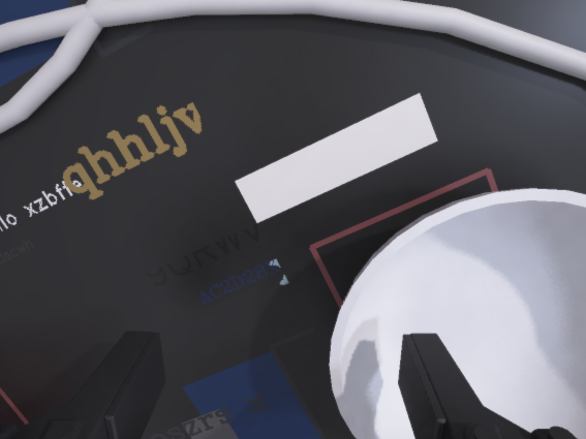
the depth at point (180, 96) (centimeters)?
12.0 cm
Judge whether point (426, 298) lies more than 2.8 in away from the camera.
yes
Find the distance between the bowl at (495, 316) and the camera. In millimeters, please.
135 mm
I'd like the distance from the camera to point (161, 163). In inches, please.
5.0 in
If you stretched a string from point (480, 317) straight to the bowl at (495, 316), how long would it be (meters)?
0.005 m
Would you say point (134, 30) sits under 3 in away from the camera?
no
